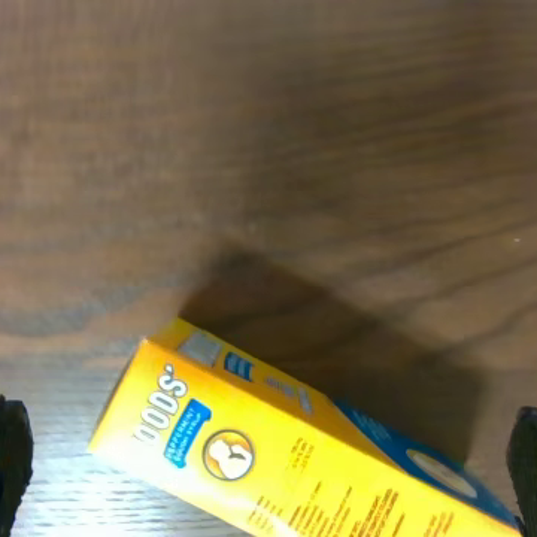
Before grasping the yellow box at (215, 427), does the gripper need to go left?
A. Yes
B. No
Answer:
A
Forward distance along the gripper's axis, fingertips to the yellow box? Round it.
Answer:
2 inches
